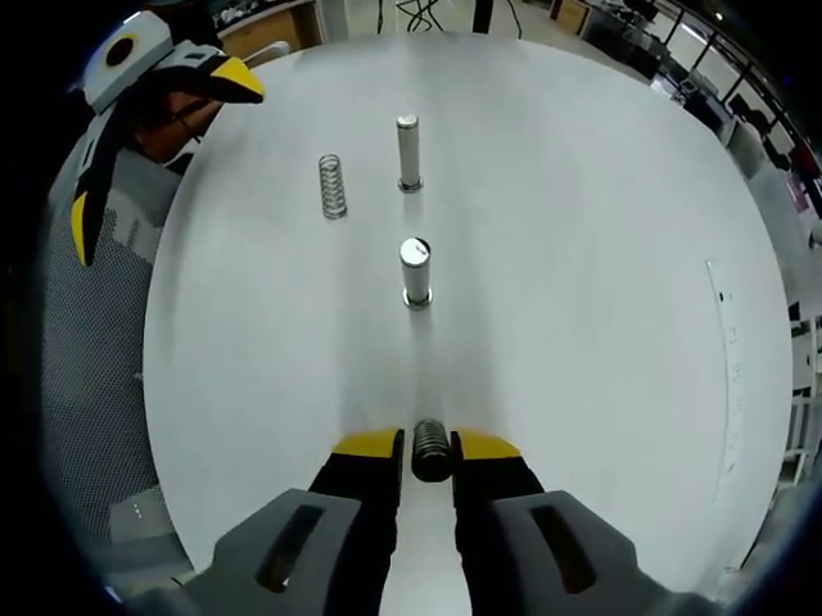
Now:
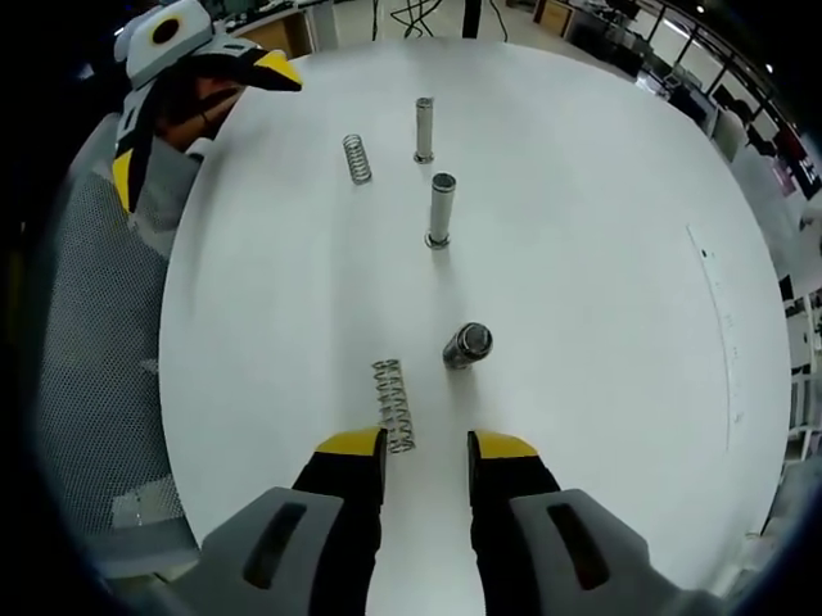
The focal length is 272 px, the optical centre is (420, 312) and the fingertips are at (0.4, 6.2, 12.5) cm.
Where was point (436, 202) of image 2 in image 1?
[409, 273]
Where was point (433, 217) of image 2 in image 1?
[409, 282]
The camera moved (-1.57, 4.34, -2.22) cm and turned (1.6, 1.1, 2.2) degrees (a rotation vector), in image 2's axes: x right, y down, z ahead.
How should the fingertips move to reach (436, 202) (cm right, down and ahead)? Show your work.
Same point in image 1: (409, 273)
Lens distortion: too large to triangulate
Depth by eye ≈ 13.2 cm
Right of the camera ≈ 0.8 cm
Down from the camera ≈ -5.7 cm
Offset = (right, down, depth) - fingertips = (0.8, -5.7, 13.2) - (0.4, 6.2, 12.5) = (0.4, -11.9, 0.7) cm
Is that point where the fingertips would close? no
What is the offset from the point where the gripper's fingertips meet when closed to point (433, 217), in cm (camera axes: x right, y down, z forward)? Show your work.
Same point in image 1: (409, 282)
Lens distortion: small
Without the rotation = (409, 282) rotated by (-1.6, -1.1, -2.2) degrees = (403, 290)
Disparity in y = 290 - 217 = 73 px
Pixels from centre = 290 - 312 = -22 px
Depth = (focal length · move down - pixels from centre · move ahead) / disparity = (272 · 4.34 - (-22) · (-2.22)) / 73 = (1180.48 - 48.84) / 73 = 1131.64 / 73 = 15.5 cm
Right of the camera ≈ 0.7 cm
Down from the camera ≈ -5.7 cm
Offset = (right, down, depth) - fingertips = (0.7, -5.7, 15.5) - (0.4, 6.2, 12.5) = (0.3, -11.9, 3.0) cm
Is that point where the fingertips would close? no
